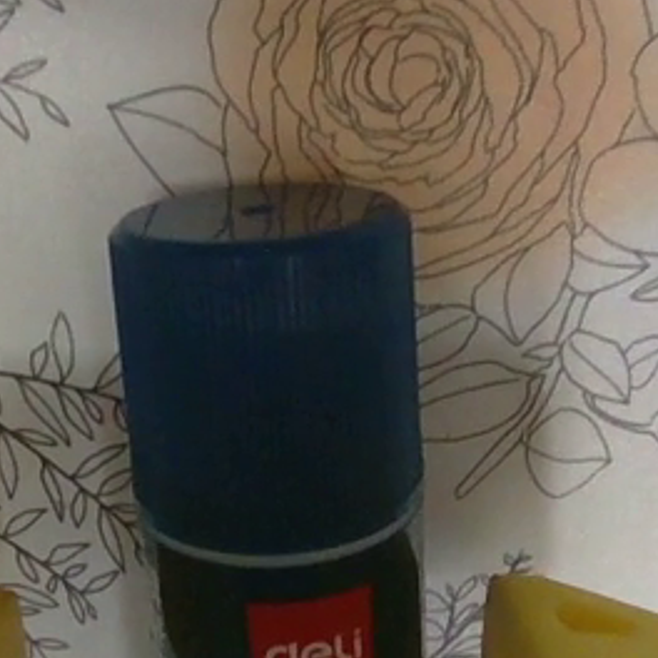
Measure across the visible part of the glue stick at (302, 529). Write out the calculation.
Actual span ≈ 2.2 cm
Edge pixels: (151, 536), (420, 524)
Span in the image = √((420 − 151)² + (536 − 524)²) = 269 px
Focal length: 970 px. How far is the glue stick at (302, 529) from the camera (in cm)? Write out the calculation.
Distance = focal length × actual span / span in the image = 970 × 2.2 / 269 = 7.9 cm
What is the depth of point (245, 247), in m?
0.071
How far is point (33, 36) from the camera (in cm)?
8.9
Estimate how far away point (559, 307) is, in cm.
9.6
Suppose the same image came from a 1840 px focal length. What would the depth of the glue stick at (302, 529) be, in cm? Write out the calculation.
Distance = focal length × actual span / span in the image = 1840 × 2.2 / 269 = 15.0 cm
